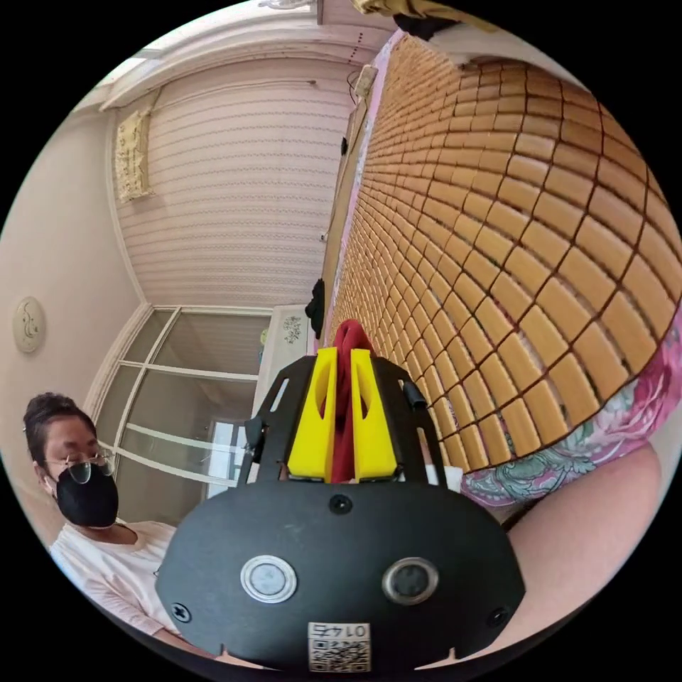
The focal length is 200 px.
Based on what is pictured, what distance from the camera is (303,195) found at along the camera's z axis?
1.510 metres

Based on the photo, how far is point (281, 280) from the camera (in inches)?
86.84

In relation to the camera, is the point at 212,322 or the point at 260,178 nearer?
the point at 260,178

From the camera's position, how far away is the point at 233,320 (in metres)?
2.382

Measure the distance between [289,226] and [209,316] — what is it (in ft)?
5.275

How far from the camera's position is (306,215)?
1665mm

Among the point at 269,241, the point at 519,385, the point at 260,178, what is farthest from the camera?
the point at 269,241

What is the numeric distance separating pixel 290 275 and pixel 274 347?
33.51 inches

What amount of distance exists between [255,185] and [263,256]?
761 millimetres

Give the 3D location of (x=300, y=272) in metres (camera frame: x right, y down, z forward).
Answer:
(-0.474, -0.865, 2.162)

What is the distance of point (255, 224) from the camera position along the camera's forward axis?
5.433 ft

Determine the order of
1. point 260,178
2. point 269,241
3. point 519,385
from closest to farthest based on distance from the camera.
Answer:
point 519,385
point 260,178
point 269,241

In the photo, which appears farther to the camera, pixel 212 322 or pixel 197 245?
pixel 212 322

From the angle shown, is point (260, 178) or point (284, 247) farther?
point (284, 247)

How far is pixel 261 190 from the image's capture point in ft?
4.621

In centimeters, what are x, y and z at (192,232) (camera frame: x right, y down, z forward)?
(-157.9, -121.8, 154.5)

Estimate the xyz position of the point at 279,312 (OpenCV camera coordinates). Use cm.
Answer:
(-77.4, -43.3, 237.0)

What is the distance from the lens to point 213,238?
1.659 m

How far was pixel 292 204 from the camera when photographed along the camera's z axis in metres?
1.559

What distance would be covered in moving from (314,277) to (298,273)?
18.7 centimetres

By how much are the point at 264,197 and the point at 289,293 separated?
3.800ft

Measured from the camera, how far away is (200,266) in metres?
1.858

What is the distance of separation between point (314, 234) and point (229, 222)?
884mm
